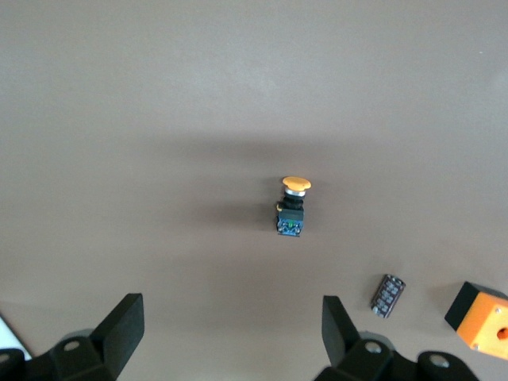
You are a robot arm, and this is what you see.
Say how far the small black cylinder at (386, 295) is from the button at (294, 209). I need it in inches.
About 8.1 inches.

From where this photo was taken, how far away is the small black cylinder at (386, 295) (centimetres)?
About 47.0 centimetres.

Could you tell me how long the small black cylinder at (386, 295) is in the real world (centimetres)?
About 6.6 centimetres.

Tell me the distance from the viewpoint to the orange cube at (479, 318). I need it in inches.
About 17.6 inches.

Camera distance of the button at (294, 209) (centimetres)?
About 43.1 centimetres.

